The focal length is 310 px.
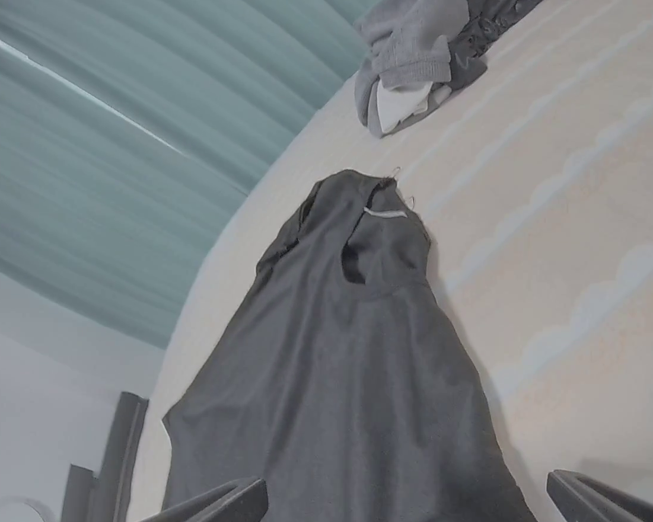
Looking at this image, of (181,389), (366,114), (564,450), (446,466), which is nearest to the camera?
(564,450)

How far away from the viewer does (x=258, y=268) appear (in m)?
0.457

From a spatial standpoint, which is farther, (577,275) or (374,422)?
(374,422)

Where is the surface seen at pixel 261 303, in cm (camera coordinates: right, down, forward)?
(-8.7, 5.4, 41.2)

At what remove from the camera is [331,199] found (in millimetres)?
379

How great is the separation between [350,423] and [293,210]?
434 millimetres

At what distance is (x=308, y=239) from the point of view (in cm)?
38.4

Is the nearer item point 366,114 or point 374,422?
point 374,422

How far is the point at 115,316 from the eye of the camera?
224.2 cm

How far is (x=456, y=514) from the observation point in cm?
8.6

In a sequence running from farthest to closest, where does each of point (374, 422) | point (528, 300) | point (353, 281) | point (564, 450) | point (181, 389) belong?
point (181, 389), point (353, 281), point (374, 422), point (528, 300), point (564, 450)

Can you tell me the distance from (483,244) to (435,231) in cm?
4.7

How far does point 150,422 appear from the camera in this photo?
824 millimetres

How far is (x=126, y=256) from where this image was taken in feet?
6.389

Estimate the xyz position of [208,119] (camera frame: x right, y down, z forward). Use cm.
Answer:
(-60.3, -71.1, 152.3)

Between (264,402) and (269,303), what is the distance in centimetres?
13.9

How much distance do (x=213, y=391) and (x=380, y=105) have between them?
0.441m

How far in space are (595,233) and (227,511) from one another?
0.179 meters

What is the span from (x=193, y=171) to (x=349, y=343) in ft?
5.669

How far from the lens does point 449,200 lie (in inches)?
8.60

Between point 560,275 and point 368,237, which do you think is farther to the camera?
point 368,237

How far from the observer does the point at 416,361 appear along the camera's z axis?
149 mm

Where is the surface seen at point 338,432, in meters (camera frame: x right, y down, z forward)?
(0.004, 0.103, 0.169)
